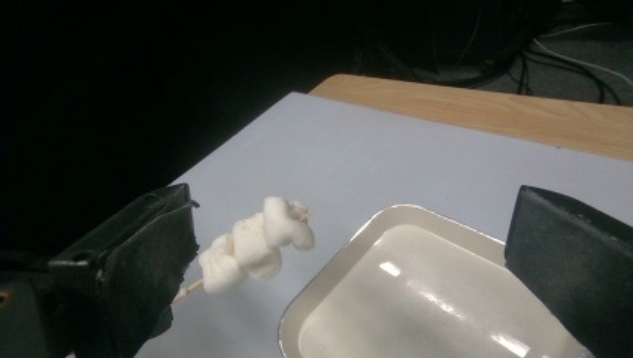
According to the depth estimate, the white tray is 0.23 m from the camera.
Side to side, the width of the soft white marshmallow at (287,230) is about 0.02 m.
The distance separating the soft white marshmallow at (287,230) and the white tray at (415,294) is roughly 0.14 m.
